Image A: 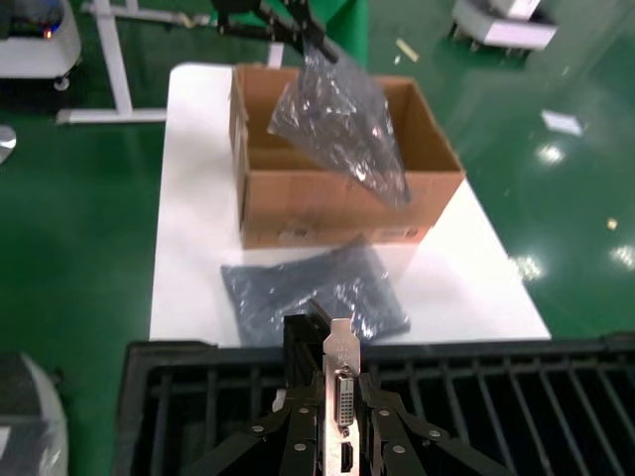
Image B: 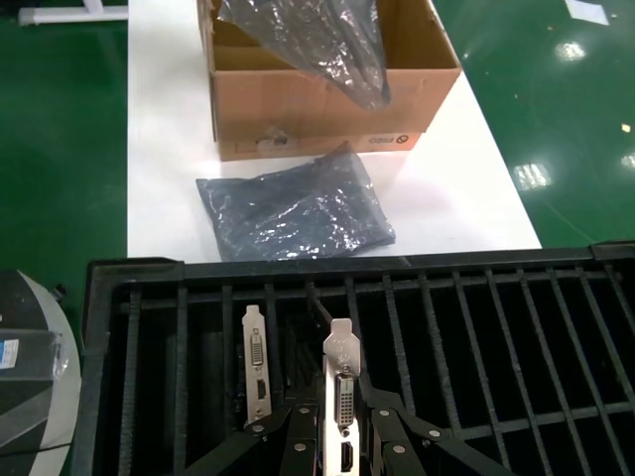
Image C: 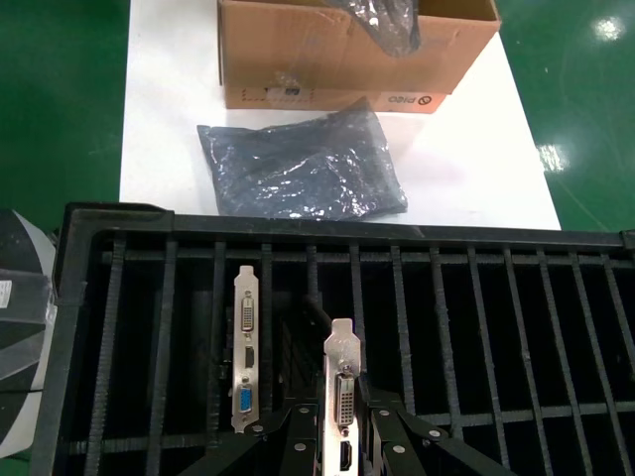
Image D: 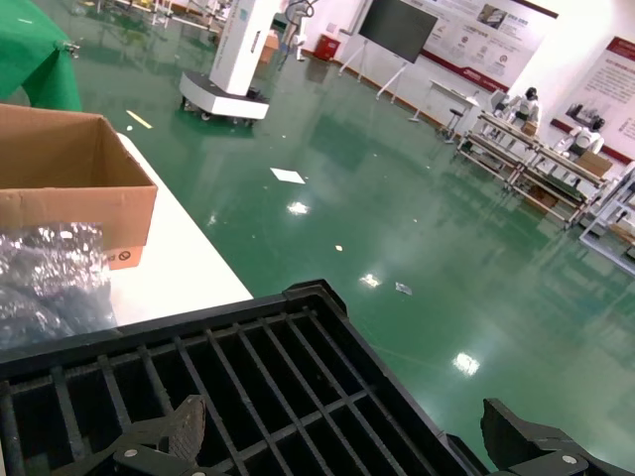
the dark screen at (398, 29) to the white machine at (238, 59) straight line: 4522 mm.
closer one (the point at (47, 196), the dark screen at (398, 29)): The point at (47, 196).
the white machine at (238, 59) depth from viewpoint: 3046 mm.
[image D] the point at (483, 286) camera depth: 2934 mm.
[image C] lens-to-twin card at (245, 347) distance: 284 mm.
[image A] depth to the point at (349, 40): 1423 mm.
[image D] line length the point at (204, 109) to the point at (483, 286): 2553 mm.
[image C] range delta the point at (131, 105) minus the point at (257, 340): 200 mm.
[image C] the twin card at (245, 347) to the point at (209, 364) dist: 35 mm.
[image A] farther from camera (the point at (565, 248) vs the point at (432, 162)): The point at (565, 248).
